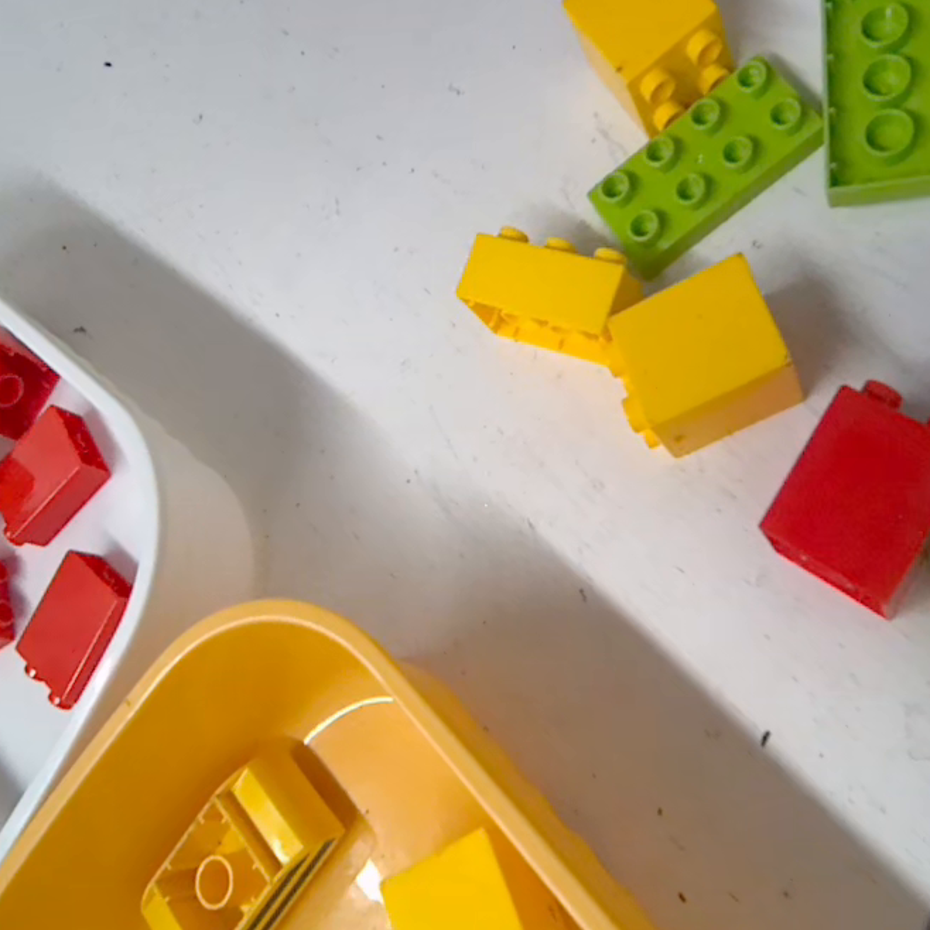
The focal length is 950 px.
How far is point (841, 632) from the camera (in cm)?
24.0
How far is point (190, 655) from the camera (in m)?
0.244
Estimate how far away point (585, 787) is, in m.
0.257
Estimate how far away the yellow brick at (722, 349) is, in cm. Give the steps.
True size: about 4.0 cm
Edge pixels: (625, 393), (776, 325)
Size in the image = sqrt((776 - 625)^2 + (393 - 325)^2) = 166 px
Distance from the camera = focal length * true size / size in the image = 950 * 4.0 / 166 = 22.9 cm
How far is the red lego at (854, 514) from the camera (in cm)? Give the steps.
True size: about 4.0 cm
Edge pixels: (820, 577), (909, 416)
Size in the image = sqrt((909 - 820)^2 + (577 - 416)^2) = 184 px
Distance from the camera = focal length * true size / size in the image = 950 * 4.0 / 184 = 20.7 cm
